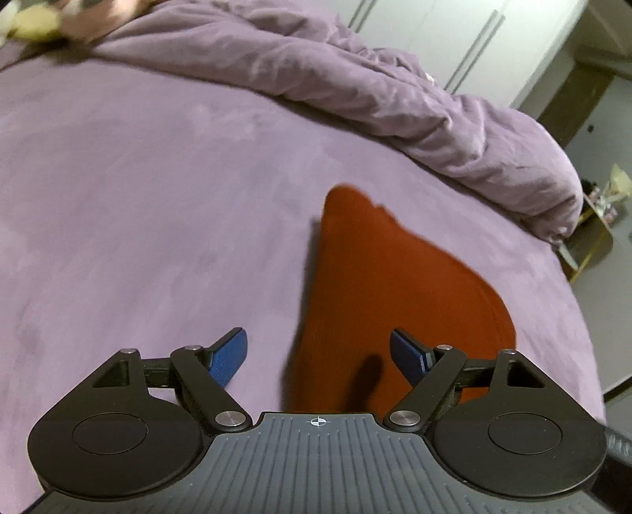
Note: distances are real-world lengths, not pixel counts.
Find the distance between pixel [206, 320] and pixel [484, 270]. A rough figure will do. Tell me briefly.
It's about 0.39 m.
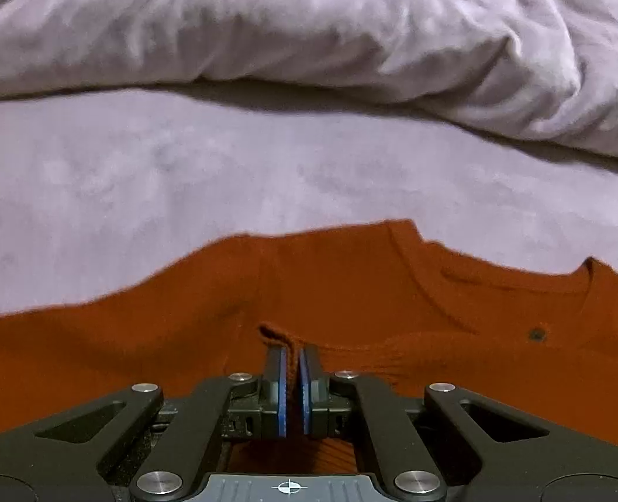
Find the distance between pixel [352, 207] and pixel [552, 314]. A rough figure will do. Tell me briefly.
It's about 0.17 m.
